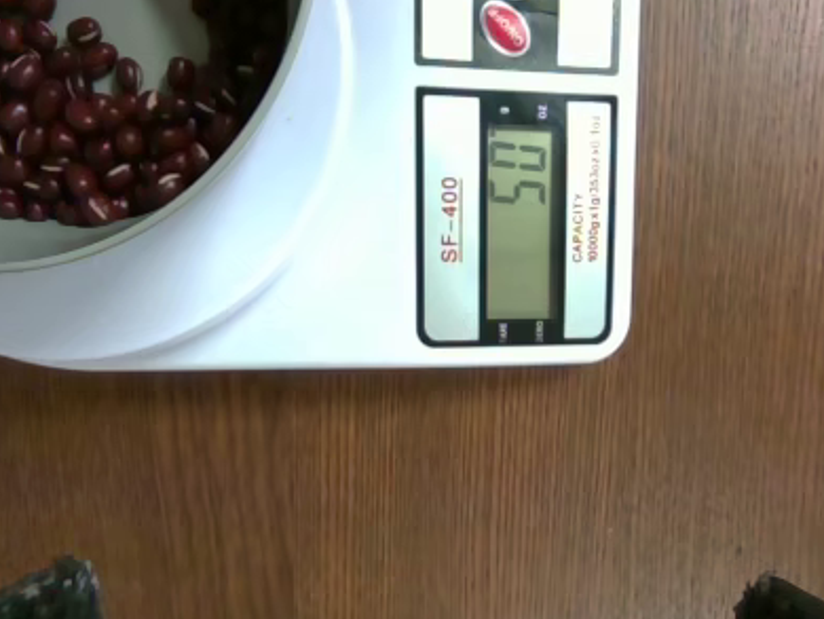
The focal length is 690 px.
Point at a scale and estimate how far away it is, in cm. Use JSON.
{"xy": [402, 231], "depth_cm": 18.3}
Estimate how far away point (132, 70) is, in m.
0.152
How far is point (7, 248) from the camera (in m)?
0.147
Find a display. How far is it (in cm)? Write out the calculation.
Pixel: (520, 144)
Edges: (520, 127), (520, 320)
Size in the image = 320 - 127 = 193 px
True size ≈ 5.2 cm
Depth = focal length × true size / size in the image = 690 × 5.2 / 193 = 18.6 cm
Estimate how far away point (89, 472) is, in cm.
21.1
